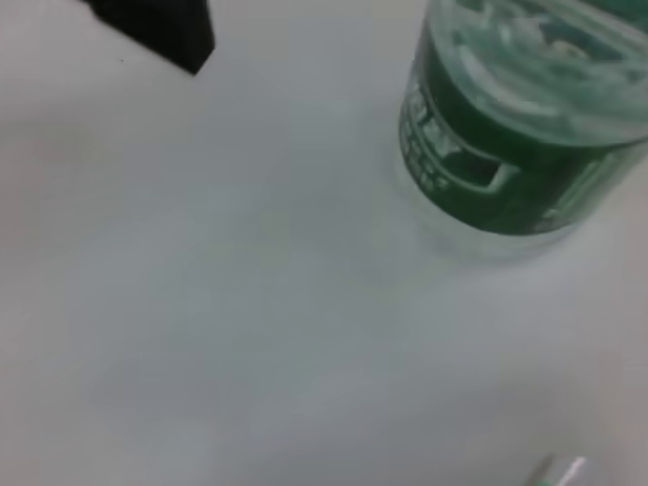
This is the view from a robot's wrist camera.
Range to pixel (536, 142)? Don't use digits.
One hundred fifty-six millimetres
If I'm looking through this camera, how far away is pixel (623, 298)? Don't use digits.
Two hundred twenty-seven millimetres
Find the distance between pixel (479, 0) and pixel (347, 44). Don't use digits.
One hundred seventeen millimetres
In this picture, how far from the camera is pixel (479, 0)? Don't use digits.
One hundred thirty-eight millimetres
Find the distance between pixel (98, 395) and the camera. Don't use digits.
Two hundred fourteen millimetres
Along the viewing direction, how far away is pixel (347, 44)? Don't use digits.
Two hundred fifty-two millimetres
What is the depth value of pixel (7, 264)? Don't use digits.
Two hundred twenty-five millimetres
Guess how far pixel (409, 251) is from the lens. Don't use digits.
Two hundred thirty millimetres
